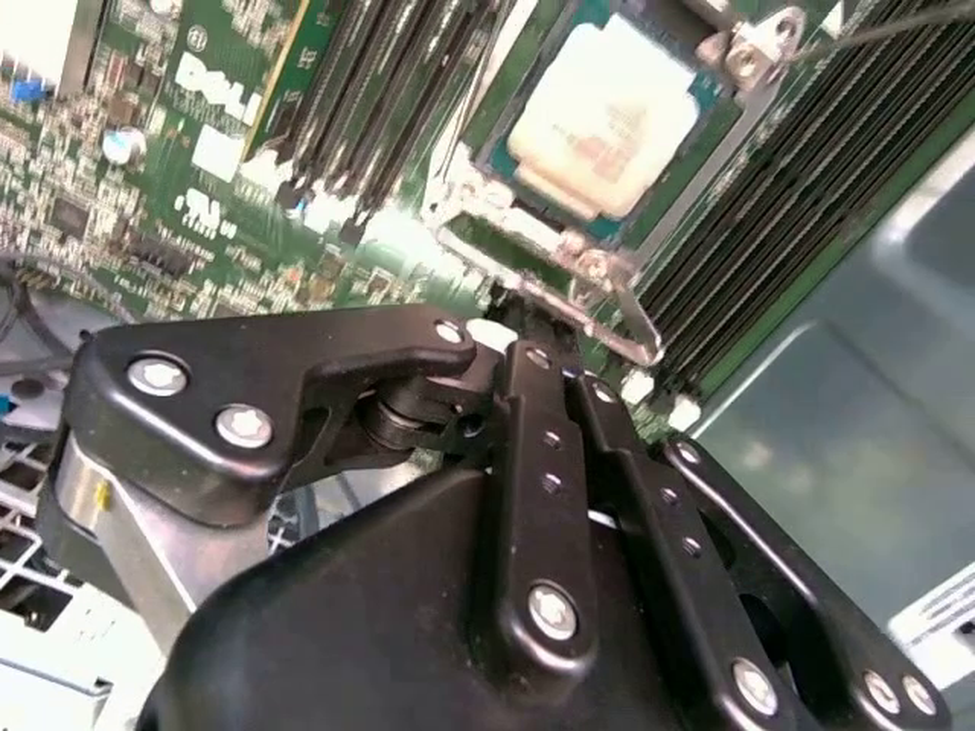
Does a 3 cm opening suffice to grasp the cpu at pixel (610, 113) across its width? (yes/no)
No.
